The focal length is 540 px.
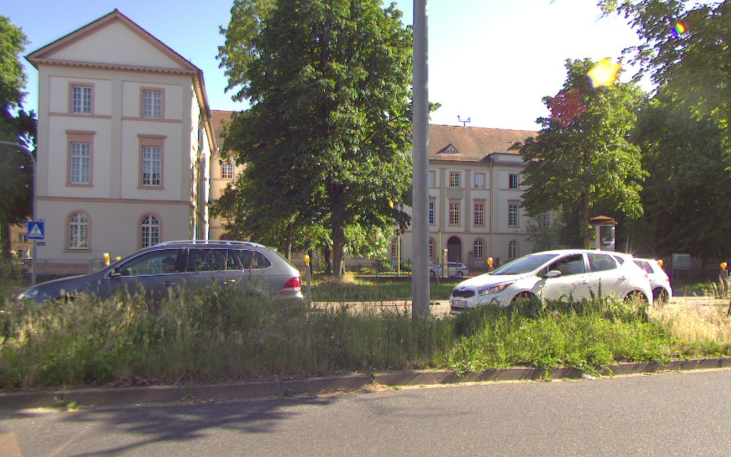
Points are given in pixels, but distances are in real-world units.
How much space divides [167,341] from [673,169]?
42.0 metres

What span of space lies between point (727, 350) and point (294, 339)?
20.2 feet

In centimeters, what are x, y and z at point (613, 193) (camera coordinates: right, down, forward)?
(1352, -181, 3013)

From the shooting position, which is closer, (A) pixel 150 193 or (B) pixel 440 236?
(A) pixel 150 193

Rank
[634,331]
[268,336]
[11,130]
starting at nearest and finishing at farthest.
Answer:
[268,336], [634,331], [11,130]

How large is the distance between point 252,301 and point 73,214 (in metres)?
36.0

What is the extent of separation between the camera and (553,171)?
29.3 m

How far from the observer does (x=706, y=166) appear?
3592cm

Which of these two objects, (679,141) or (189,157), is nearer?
(189,157)

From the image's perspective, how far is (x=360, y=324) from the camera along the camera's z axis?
668 cm

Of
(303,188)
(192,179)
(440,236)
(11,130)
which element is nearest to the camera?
(303,188)

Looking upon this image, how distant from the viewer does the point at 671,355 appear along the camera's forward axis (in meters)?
7.29

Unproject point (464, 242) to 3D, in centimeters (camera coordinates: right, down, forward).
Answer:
(1162, 157, 6416)

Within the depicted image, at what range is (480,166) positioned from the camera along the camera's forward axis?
65.0 meters

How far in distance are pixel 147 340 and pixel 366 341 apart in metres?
2.49

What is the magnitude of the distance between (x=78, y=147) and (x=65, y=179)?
2033 millimetres

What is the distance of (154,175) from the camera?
127 ft

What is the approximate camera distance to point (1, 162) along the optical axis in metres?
32.8

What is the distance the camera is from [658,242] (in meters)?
43.0

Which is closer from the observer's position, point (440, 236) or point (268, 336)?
point (268, 336)

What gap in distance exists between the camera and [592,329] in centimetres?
742

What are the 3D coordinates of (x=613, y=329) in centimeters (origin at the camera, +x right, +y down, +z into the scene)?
(343, 135, 759)

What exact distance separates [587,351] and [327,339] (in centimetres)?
334
